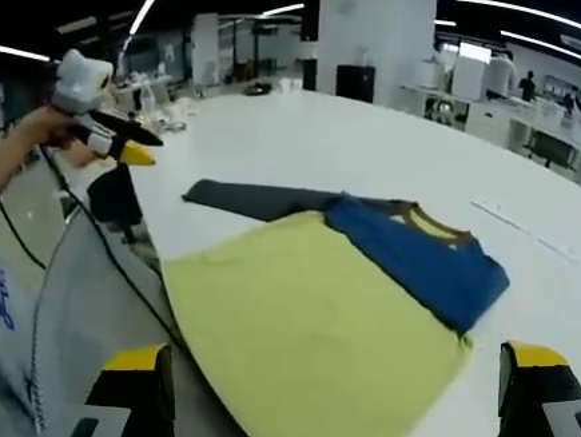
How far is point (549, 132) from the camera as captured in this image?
142.5 cm

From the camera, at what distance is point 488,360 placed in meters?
0.23

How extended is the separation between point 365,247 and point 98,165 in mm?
1196

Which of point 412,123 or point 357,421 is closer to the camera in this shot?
point 357,421

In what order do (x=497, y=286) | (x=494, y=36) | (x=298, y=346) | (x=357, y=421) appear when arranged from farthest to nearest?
(x=494, y=36)
(x=497, y=286)
(x=298, y=346)
(x=357, y=421)

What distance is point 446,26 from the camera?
15.690 ft

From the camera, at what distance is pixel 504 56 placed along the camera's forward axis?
117.49 inches

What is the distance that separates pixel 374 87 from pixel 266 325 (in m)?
2.99

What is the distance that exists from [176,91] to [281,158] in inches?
220.29

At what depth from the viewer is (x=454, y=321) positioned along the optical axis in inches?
10.98

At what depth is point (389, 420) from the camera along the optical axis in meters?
0.20

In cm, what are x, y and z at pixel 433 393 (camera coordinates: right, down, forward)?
(13.6, 17.7, 21.7)

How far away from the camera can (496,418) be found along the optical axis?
17.3 centimetres

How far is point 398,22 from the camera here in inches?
91.83

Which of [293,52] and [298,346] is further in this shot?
[293,52]

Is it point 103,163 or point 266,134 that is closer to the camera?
point 266,134

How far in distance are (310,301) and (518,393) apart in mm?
288

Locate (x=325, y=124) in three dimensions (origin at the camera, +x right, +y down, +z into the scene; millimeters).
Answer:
(119, -342, 988)

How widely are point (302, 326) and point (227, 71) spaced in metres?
6.41

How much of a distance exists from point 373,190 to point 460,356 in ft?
1.28

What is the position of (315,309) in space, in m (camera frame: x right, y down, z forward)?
(0.028, 0.109, 0.326)

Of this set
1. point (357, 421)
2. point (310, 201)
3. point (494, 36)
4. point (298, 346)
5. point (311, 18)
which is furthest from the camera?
point (494, 36)

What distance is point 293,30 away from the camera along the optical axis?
520.7 centimetres
